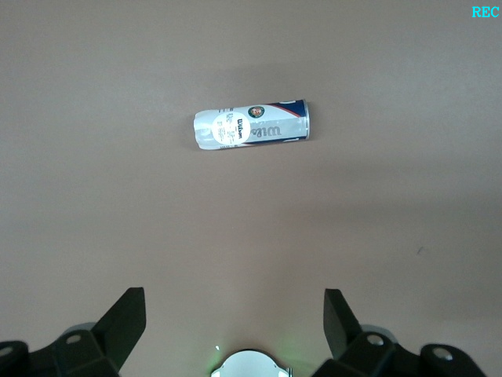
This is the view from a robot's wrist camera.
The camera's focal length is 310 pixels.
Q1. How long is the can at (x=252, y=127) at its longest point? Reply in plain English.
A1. 0.212 metres or so.

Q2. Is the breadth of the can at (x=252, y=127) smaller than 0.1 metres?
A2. yes

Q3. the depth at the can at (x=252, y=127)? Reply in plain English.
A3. About 0.553 metres.

